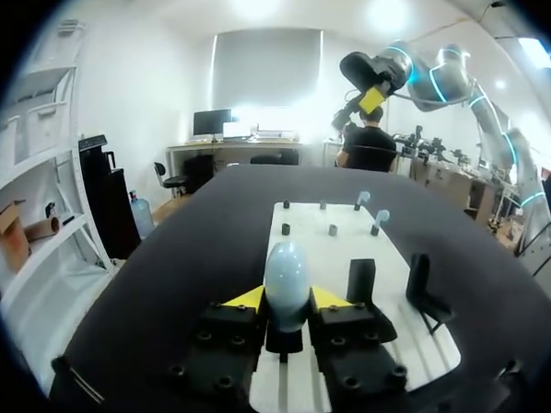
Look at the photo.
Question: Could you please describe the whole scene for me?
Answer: A gripper with yellow fingertips holds a smooth, pale-blue rounded object above a dark table with a white board on it. Beyond the table, a person in a dark top is near some desks with monitors, and a robot arm with glowing blue rings is on the right. White shelves stand along the left side of the room.

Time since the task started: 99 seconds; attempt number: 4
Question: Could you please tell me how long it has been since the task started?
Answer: 99 seconds.

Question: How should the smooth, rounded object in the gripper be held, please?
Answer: Gently but securely, from both sides.

Question: What's the front-to-back distance from the point at (287, 270) to the surface at (216, 140), relative to the camera in mm?
Answer: approx. 2015 mm

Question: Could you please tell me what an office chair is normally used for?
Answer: Sitting at a desk.

